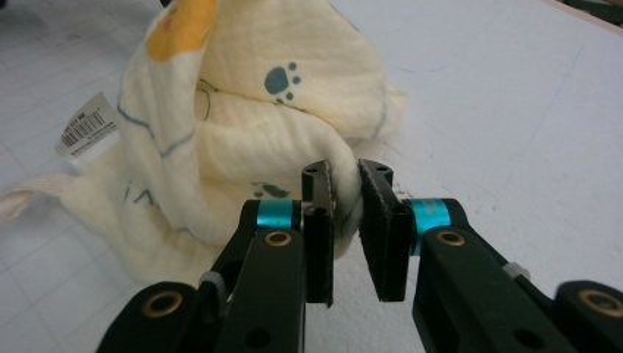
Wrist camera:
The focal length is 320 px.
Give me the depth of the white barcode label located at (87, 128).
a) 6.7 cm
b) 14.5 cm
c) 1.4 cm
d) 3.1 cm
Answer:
b
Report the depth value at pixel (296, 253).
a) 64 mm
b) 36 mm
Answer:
a
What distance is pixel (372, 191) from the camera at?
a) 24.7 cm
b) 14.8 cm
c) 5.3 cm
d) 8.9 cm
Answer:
d
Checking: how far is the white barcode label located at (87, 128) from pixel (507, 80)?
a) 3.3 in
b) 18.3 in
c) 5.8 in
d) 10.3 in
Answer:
d
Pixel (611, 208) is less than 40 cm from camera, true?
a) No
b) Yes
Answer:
b
